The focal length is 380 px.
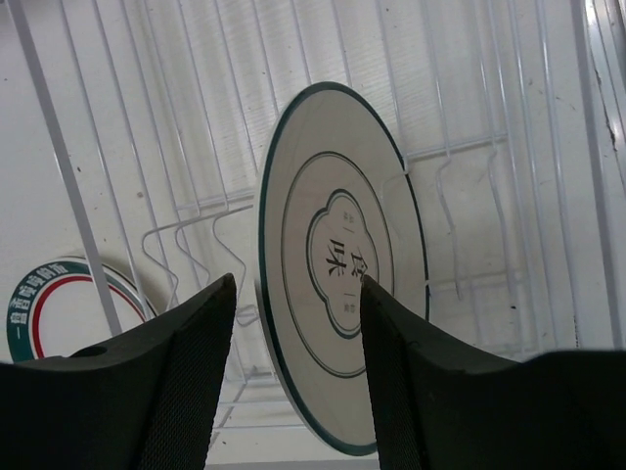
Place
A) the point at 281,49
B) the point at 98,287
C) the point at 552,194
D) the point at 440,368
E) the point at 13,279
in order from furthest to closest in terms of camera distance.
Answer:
the point at 13,279 > the point at 281,49 > the point at 552,194 > the point at 98,287 > the point at 440,368

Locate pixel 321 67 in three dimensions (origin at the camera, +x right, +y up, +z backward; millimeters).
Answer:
(6, 141, -309)

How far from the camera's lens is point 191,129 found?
346 mm

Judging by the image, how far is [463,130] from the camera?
29.4cm

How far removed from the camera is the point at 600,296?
29.4 cm

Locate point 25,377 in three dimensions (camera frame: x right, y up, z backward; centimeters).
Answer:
(-3.3, -1.5, -4.3)

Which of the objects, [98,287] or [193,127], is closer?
[98,287]

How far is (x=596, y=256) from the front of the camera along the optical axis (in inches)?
11.38

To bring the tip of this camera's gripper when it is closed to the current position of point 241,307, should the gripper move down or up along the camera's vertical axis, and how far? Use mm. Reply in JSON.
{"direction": "down", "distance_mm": 48}

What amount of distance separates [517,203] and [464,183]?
4.3 cm

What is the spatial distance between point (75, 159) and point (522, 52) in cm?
40.9

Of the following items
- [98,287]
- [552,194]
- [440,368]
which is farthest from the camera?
[552,194]

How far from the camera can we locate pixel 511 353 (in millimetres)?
318

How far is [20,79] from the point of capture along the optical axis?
0.378m

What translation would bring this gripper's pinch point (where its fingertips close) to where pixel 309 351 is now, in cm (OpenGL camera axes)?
(0.5, -3.3, -2.3)

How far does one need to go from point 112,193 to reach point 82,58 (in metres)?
0.129

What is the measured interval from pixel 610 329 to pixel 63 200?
20.28 inches

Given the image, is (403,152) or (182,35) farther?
(182,35)

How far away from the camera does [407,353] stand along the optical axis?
0.258 ft

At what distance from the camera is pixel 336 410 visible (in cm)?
17.6

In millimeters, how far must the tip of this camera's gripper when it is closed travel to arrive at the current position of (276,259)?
17

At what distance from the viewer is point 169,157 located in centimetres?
35.7

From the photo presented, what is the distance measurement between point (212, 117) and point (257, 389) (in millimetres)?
264

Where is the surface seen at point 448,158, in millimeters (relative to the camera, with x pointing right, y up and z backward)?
(105, 64, -297)

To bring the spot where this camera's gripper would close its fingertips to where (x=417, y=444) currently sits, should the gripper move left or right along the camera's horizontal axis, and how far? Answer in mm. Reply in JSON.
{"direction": "right", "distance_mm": 25}

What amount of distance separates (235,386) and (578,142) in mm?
369

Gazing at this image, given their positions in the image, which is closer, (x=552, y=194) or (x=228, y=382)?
(x=552, y=194)
